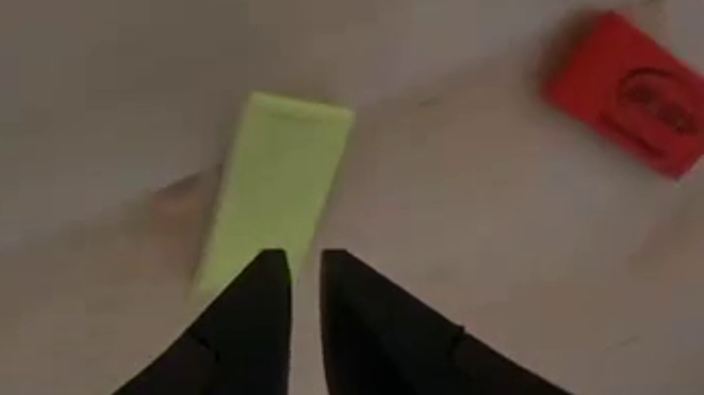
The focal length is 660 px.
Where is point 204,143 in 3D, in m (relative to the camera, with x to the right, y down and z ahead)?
(-0.030, -0.011, 0.130)

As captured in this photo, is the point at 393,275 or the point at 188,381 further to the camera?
the point at 393,275

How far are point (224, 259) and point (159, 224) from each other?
17 mm

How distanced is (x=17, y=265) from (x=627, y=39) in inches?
5.34

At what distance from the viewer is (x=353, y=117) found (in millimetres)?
138

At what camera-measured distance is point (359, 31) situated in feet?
0.419

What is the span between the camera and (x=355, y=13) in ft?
0.411

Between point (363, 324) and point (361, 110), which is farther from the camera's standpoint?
point (361, 110)

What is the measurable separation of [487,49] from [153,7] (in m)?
0.068

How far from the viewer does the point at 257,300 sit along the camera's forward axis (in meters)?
0.083

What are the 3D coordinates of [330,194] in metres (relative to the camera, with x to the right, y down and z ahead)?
(-0.005, -0.001, 0.146)

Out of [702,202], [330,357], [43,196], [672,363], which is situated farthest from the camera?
[672,363]

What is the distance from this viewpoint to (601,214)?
0.176 m

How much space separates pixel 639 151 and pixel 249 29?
93 mm

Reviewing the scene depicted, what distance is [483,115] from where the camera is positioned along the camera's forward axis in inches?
5.81

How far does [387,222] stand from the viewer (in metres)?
0.156

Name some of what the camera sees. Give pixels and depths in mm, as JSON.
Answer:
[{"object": "yellow eraser", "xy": [275, 188], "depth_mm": 140}]

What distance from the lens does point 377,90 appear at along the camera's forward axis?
0.445ft
